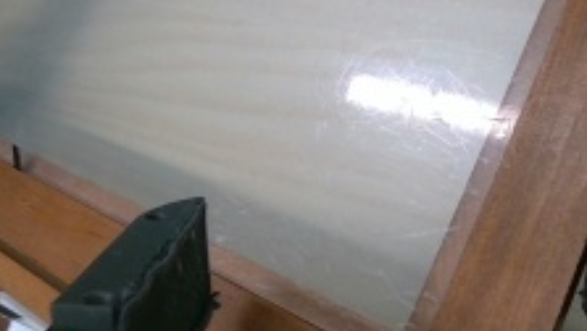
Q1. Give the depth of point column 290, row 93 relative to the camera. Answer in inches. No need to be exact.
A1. 8 inches

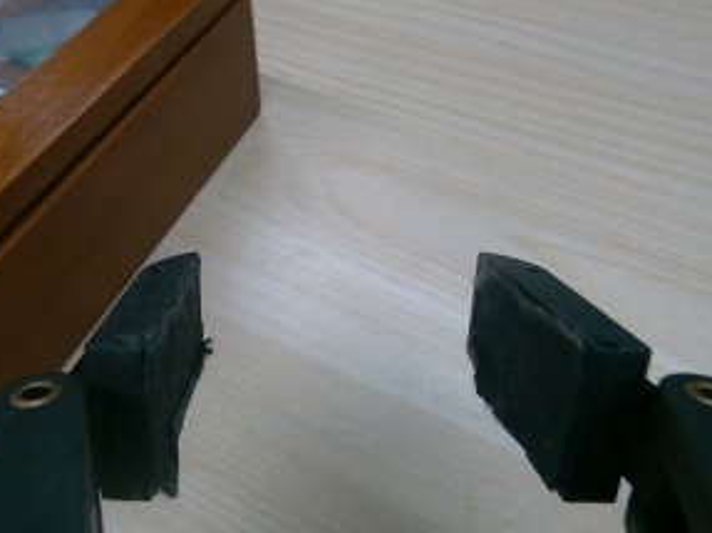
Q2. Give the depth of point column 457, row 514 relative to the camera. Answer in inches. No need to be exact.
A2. 6 inches

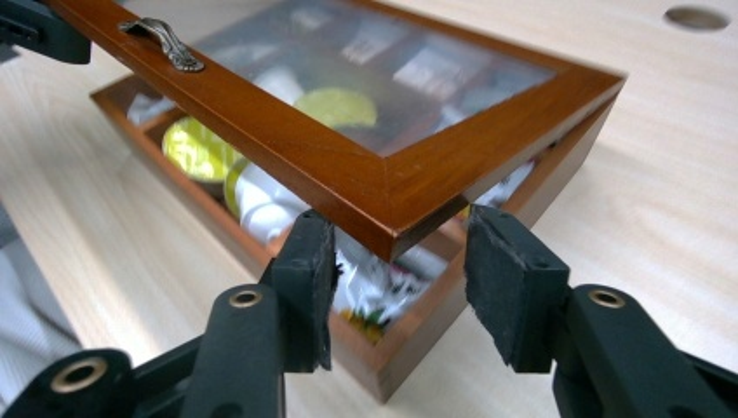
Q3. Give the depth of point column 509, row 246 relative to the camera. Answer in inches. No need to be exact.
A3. 3 inches

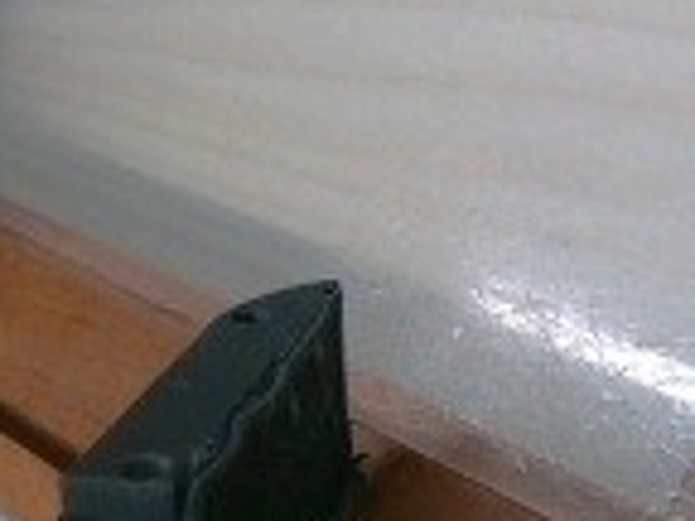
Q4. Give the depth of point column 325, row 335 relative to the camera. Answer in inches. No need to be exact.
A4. 4 inches

